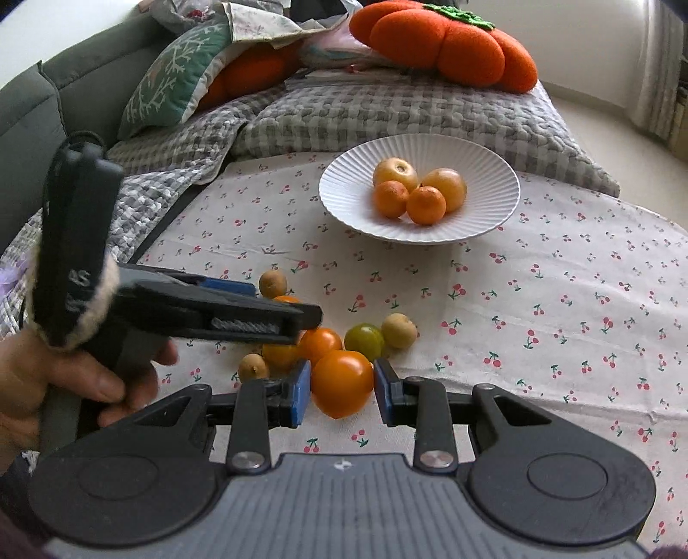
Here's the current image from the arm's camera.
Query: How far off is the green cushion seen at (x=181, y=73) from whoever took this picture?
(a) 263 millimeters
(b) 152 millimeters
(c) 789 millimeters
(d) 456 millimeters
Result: (d)
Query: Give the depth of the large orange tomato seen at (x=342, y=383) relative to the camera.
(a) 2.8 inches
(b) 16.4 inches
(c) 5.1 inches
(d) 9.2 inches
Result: (c)
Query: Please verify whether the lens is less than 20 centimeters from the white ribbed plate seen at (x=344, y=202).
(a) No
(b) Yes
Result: (a)
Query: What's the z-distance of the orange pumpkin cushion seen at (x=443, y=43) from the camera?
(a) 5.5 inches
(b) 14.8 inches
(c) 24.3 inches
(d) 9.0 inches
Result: (b)
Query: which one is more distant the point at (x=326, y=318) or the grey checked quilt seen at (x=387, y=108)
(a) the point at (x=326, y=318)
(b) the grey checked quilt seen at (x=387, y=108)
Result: (b)
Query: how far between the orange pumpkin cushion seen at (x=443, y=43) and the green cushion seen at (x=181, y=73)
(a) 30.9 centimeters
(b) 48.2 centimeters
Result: (b)
